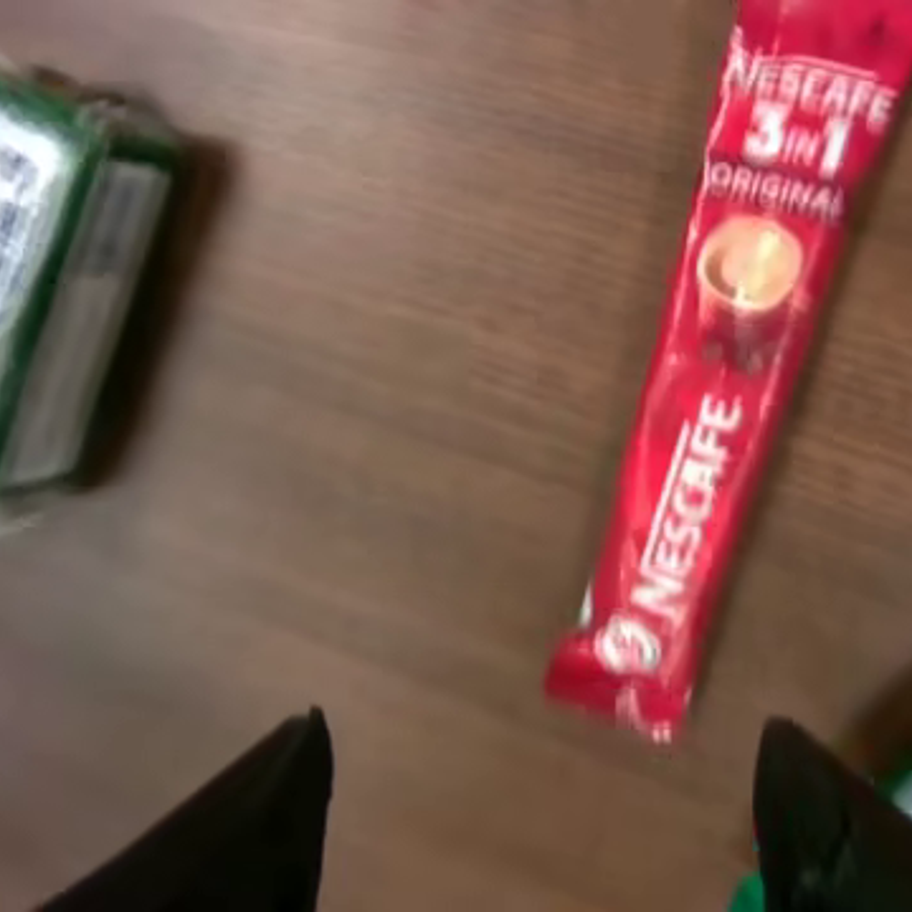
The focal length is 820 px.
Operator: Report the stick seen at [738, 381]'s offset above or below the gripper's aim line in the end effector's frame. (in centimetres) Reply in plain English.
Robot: That's 2 cm up, gripper frame.
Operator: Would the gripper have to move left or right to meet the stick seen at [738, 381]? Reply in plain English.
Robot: It's right for the stick seen at [738, 381].
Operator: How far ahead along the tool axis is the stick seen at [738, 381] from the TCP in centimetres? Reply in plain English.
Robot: 8 cm in the pointing direction.
